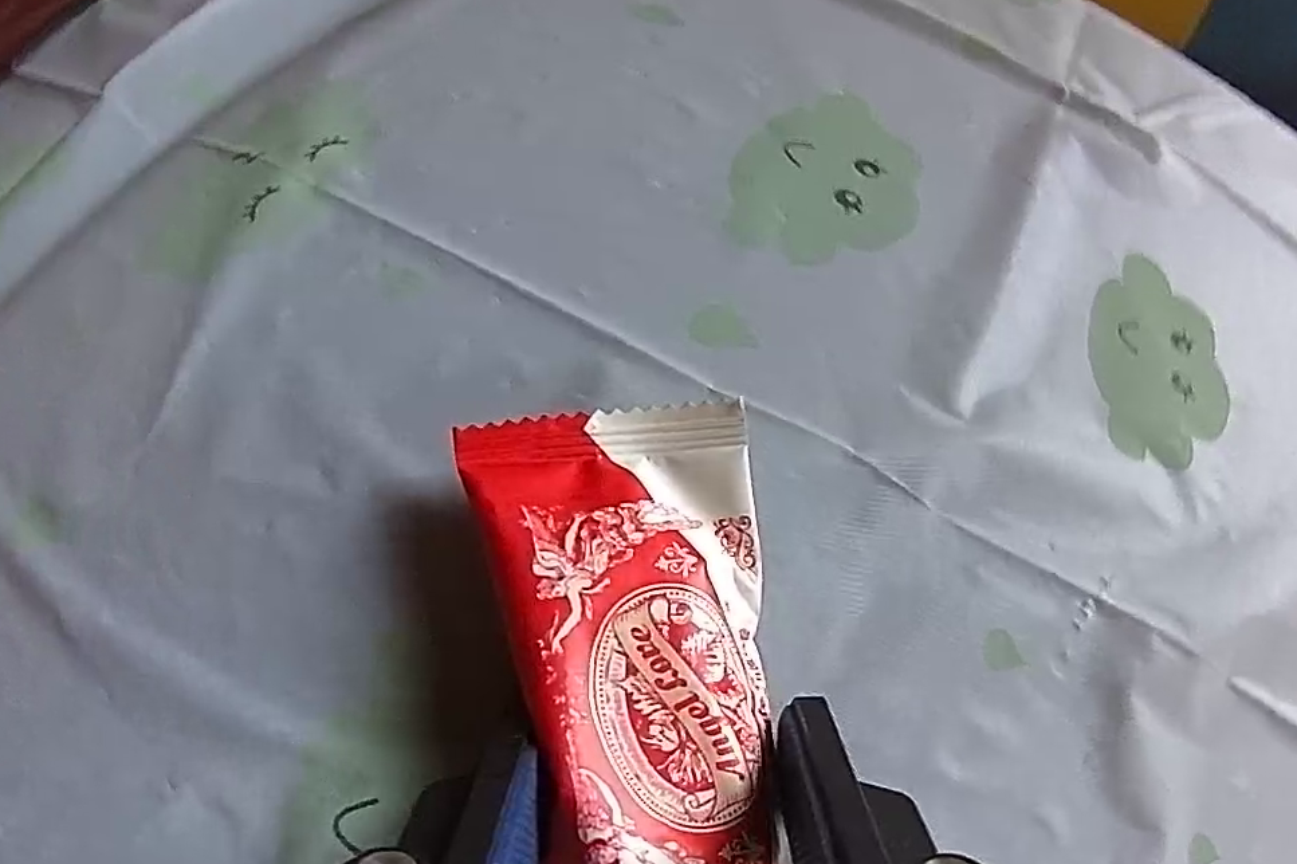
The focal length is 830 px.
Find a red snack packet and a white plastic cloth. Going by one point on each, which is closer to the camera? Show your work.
Red snack packet: at (620, 535), depth ~ 12.0 cm
White plastic cloth: at (1223, 535), depth ~ 15.4 cm
Comparison: 12.0 < 15.4
Closer: red snack packet
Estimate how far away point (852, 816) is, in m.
0.089
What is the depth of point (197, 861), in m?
0.105
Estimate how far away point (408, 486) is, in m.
0.137
